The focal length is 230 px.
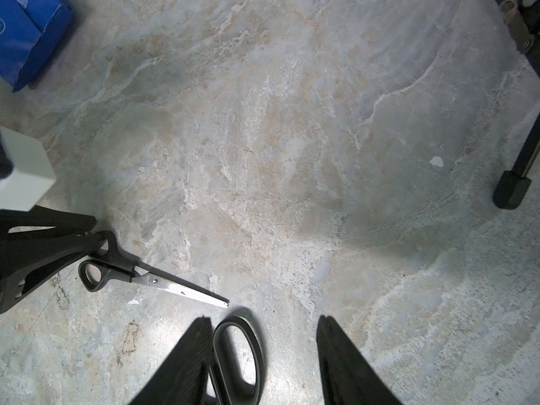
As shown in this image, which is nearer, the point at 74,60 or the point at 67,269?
the point at 67,269

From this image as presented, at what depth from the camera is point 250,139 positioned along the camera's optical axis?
19.7 centimetres

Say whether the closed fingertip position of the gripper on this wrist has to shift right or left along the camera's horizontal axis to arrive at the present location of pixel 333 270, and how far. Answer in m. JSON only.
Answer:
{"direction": "right", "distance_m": 0.052}

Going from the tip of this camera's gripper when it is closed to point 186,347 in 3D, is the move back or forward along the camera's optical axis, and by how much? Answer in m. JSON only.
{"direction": "back", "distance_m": 0.019}

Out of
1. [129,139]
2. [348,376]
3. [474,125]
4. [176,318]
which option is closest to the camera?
[348,376]

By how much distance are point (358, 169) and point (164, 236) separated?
17.4 centimetres

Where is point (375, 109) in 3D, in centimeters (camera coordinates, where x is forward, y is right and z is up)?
(18.1, 8.1, 6.8)

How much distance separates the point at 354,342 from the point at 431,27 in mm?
227

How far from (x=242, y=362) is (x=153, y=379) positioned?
138 millimetres

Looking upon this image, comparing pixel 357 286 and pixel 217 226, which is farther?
pixel 217 226

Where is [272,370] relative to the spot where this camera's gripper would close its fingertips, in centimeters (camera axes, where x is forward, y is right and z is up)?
(8.2, 0.6, -7.1)

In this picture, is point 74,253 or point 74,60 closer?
point 74,253

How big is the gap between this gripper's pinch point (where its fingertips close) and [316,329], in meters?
0.09

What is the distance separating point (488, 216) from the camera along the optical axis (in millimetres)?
163

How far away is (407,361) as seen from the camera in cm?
16.3

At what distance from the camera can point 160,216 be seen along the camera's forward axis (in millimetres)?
206

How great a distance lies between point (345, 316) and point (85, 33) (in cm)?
36.8

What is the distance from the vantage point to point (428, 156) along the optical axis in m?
0.17

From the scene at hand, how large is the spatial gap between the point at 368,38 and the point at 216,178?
0.535 ft

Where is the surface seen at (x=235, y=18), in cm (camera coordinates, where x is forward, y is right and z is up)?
(20.6, -3.2, 15.8)

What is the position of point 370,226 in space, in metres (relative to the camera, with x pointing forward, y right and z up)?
(0.175, 0.075, -0.017)

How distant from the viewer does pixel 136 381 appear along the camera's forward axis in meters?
0.20

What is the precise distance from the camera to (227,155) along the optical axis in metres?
0.20

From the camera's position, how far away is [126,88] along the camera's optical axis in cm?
22.1

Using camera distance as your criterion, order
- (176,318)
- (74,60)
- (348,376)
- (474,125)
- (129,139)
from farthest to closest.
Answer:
(74,60) > (129,139) > (176,318) > (474,125) > (348,376)

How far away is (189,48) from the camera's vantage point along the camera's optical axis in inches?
8.34

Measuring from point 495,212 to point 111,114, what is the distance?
335 millimetres
